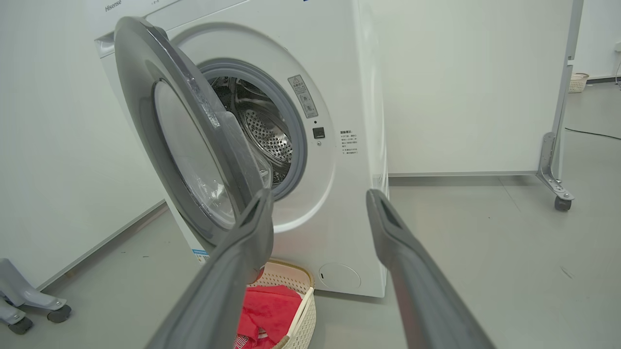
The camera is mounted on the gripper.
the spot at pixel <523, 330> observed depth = 467 mm.
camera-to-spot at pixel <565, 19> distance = 669 mm.
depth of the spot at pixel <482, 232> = 745 mm.
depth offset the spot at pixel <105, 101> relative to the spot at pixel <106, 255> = -140 mm.
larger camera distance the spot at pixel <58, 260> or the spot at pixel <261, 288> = The spot at pixel <58, 260>.
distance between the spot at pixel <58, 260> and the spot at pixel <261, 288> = 759 mm.
